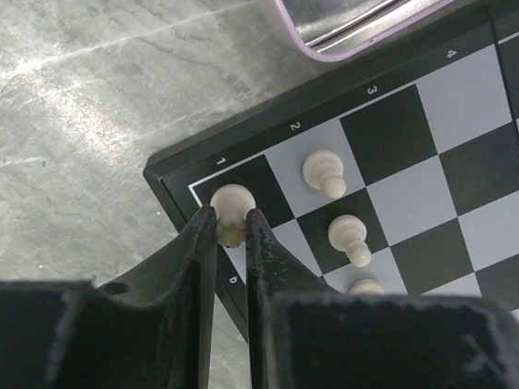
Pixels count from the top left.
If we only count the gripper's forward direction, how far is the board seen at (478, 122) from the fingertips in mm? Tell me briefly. 34 millimeters from the fingertips.
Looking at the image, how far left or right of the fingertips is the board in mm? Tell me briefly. 96 millimeters right, roughly.
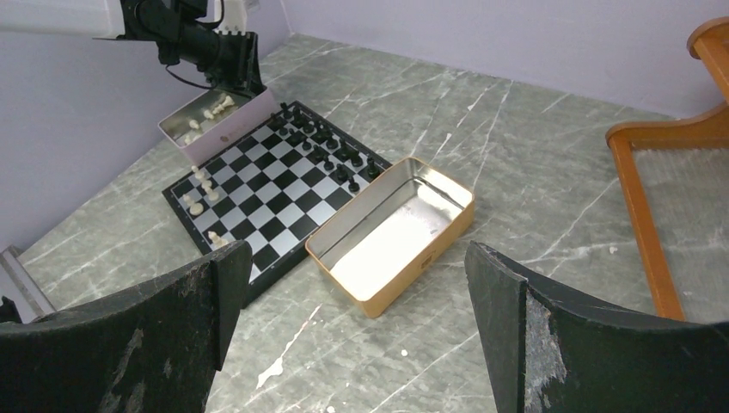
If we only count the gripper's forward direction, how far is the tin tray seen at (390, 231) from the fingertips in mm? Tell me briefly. 209 millimeters from the fingertips.
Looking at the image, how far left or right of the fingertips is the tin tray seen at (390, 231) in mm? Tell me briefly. 31 millimeters right, roughly.
